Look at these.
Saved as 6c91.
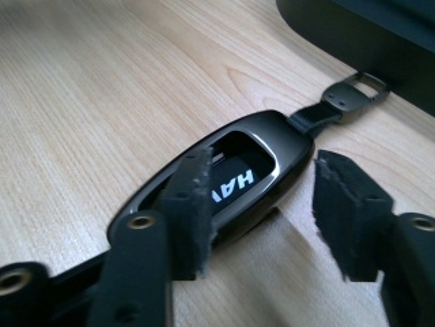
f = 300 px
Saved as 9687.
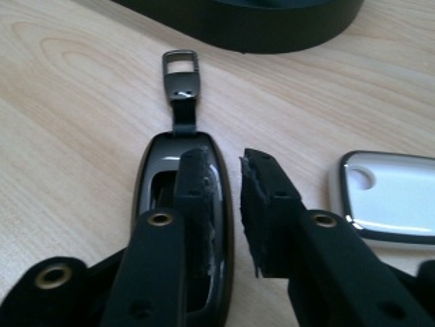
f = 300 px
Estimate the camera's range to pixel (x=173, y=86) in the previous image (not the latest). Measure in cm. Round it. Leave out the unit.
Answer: 17
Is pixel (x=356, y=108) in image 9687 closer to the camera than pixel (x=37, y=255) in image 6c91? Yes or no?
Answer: No.
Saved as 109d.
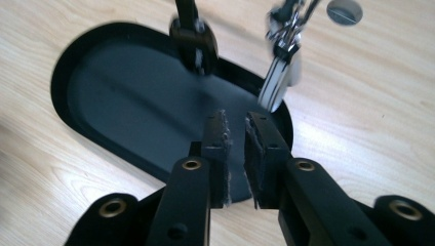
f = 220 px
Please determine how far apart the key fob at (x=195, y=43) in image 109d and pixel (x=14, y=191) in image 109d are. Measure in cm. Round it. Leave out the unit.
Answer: 27
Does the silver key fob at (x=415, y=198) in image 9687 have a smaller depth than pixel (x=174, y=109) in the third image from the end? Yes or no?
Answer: Yes.
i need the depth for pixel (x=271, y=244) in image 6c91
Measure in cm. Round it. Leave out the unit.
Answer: 11
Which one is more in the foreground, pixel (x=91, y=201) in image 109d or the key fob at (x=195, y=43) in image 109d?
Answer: key fob at (x=195, y=43) in image 109d
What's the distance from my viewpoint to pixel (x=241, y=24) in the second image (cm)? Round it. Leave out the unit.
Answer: 17
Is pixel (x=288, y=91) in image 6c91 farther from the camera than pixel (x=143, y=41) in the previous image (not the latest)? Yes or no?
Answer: No.
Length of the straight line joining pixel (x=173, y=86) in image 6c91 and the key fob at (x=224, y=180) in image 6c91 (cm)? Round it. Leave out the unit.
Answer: 9
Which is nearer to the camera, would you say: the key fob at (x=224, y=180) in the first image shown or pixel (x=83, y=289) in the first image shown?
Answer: pixel (x=83, y=289) in the first image shown
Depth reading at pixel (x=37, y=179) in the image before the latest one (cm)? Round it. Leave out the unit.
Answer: 14
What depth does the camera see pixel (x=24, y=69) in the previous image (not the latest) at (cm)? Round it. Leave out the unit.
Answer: 17
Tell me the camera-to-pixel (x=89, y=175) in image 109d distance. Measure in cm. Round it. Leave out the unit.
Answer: 26
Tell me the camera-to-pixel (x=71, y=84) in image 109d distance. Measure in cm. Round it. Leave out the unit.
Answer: 29
